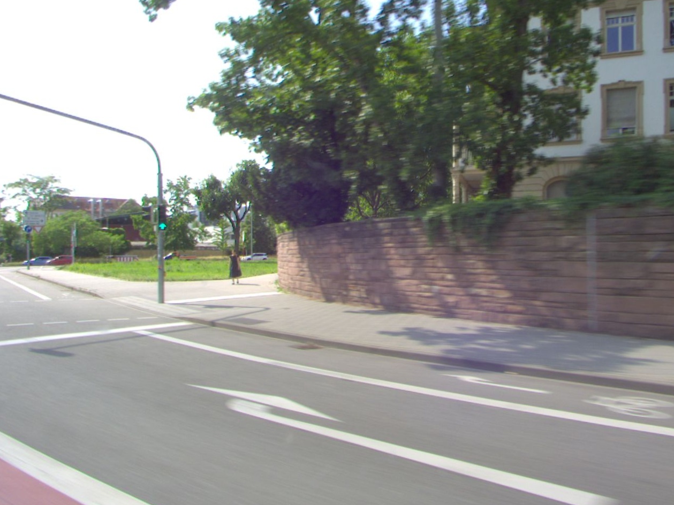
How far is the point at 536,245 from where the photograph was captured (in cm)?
1041

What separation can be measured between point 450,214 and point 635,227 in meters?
3.91

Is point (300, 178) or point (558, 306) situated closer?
point (558, 306)

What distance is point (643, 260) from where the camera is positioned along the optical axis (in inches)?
355

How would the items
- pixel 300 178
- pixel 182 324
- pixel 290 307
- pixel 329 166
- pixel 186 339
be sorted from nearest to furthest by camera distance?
pixel 186 339 → pixel 182 324 → pixel 290 307 → pixel 300 178 → pixel 329 166

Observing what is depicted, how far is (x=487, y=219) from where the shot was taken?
10.8 m

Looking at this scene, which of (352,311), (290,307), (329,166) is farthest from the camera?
(329,166)

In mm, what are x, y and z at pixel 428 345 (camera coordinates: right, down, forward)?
(1570, 1533, 8931)

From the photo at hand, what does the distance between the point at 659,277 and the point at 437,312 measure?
489 cm

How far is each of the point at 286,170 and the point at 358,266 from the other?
439 centimetres

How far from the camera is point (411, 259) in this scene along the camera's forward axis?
43.0 ft

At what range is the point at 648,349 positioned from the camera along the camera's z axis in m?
8.17

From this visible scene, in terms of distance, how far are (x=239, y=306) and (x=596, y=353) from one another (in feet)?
33.8

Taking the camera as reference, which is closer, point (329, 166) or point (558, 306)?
point (558, 306)

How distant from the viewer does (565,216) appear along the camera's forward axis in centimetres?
984

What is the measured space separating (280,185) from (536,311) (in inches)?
388

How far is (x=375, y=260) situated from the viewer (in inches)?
566

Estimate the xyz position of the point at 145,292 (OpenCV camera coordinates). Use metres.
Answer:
(-7.53, 1.52, 21.27)

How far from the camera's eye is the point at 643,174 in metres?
9.34

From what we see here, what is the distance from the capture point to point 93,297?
19759 mm

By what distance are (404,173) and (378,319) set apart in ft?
10.7

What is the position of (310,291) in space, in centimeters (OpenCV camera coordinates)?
(-90, 128, 1816)

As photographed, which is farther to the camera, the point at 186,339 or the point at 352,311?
the point at 352,311
